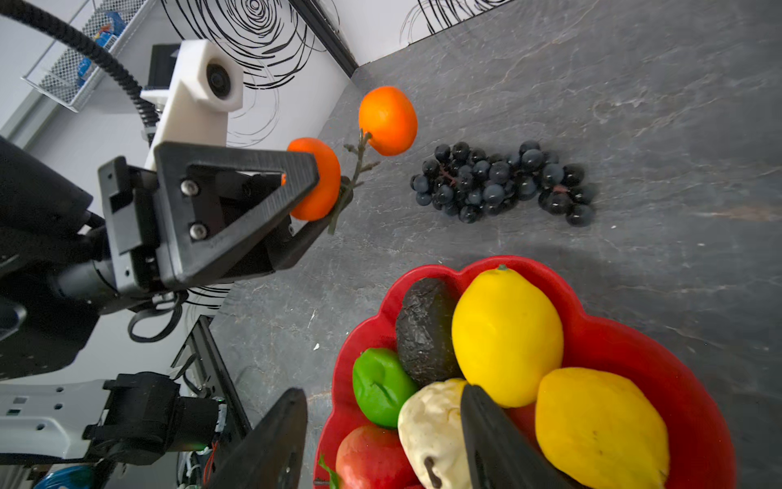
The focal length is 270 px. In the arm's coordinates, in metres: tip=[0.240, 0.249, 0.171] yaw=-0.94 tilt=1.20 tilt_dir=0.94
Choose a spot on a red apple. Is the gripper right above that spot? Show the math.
Red apple: pixel (373, 465)
Where the gripper would land: (521, 431)
Gap right in the picture ≈ -0.087 m
Gap up in the picture ≈ -0.019 m
Picture right, in the arm's axes = (cos(yaw), sin(yaw)) = (cos(-0.94), sin(-0.94)) = (0.590, -0.808)
Picture up, in the arm's axes = (-sin(yaw), cos(yaw)) = (0.808, 0.590)
Move = gap right * picture right + gap up * picture up = -0.087 * (0.590, -0.808) + (-0.019) * (0.808, 0.590) = (-0.067, 0.059) m
New position = tip + move = (0.240, 0.249) + (-0.067, 0.059) = (0.173, 0.308) m
Length of the move = sqrt((-0.067)^2 + 0.059^2) = 0.089 m
Lined up (within 0.02 m)? 0.089 >= 0.02, so no
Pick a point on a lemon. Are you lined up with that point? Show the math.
Lemon: pixel (506, 331)
Where the gripper would land: (521, 431)
Gap right in the picture ≈ 0.023 m (measured in the arm's xy plane; from this camera angle, the point appears left of the landing spot)
Gap up in the picture ≈ 0.042 m
Picture right, in the arm's axes = (cos(yaw), sin(yaw)) = (cos(-0.94), sin(-0.94)) = (0.590, -0.808)
Picture up, in the arm's axes = (-sin(yaw), cos(yaw)) = (0.808, 0.590)
Move = gap right * picture right + gap up * picture up = 0.023 * (0.590, -0.808) + 0.042 * (0.808, 0.590) = (0.048, 0.006) m
New position = tip + move = (0.240, 0.249) + (0.048, 0.006) = (0.288, 0.255) m
Length of the move = sqrt(0.048^2 + 0.006^2) = 0.048 m
Lined up (within 0.02 m)? 0.048 >= 0.02, so no
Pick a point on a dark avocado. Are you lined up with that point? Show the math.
Dark avocado: pixel (425, 343)
Where the gripper would land: (521, 431)
Gap right in the picture ≈ -0.038 m
Gap up in the picture ≈ 0.050 m
Picture right, in the arm's axes = (cos(yaw), sin(yaw)) = (cos(-0.94), sin(-0.94)) = (0.590, -0.808)
Picture up, in the arm's axes = (-sin(yaw), cos(yaw)) = (0.808, 0.590)
Move = gap right * picture right + gap up * picture up = -0.038 * (0.590, -0.808) + 0.050 * (0.808, 0.590) = (0.018, 0.060) m
New position = tip + move = (0.240, 0.249) + (0.018, 0.060) = (0.258, 0.309) m
Length of the move = sqrt(0.018^2 + 0.060^2) = 0.063 m
Lined up (within 0.02 m)? 0.063 >= 0.02, so no
